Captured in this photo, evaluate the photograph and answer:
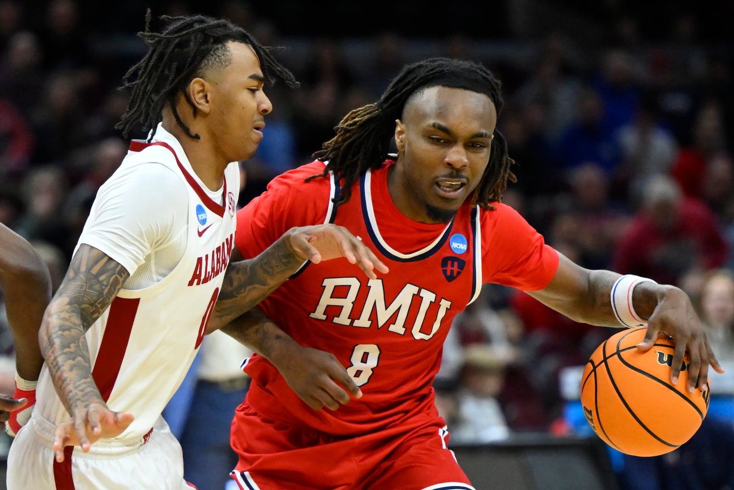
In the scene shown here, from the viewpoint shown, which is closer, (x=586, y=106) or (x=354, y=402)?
(x=354, y=402)

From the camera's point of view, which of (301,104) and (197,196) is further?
(301,104)

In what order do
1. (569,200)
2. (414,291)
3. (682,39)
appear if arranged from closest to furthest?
1. (414,291)
2. (569,200)
3. (682,39)

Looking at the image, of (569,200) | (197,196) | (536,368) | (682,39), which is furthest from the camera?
(682,39)

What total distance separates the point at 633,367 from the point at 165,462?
5.70 feet

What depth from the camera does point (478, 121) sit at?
621cm

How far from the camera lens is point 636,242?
15320 millimetres

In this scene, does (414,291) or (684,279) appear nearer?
(414,291)

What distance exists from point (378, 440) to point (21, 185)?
896cm

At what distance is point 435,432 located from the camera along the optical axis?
22.2 ft

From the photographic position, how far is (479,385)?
12.8 m

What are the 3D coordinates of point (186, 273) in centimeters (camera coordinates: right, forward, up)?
(-52, 541, -8)

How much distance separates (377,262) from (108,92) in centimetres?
1209

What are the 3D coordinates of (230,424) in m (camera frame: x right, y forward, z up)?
(-0.81, 11.02, -1.06)

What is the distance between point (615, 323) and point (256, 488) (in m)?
1.57

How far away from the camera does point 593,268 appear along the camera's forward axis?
1606 centimetres

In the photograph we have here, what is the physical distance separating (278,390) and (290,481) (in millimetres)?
332

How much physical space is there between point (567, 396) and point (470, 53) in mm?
8180

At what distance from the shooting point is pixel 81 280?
492cm

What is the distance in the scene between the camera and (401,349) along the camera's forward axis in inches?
259

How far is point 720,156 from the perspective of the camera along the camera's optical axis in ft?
60.2

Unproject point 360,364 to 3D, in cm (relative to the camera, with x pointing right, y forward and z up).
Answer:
(-2, 652, -42)

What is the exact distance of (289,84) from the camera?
6629 millimetres
